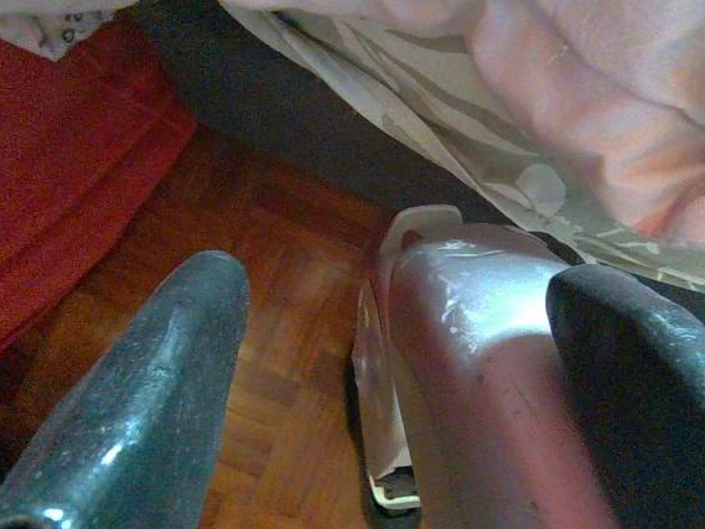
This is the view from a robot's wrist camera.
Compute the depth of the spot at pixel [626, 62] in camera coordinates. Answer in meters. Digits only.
0.136

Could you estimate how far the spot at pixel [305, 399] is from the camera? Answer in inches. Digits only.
22.2

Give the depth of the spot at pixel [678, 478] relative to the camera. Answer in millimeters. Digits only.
63

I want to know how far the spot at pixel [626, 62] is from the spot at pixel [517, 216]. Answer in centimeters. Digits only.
17.1

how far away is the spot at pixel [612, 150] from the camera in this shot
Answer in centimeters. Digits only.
16.0

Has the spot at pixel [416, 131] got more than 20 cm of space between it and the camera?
Yes

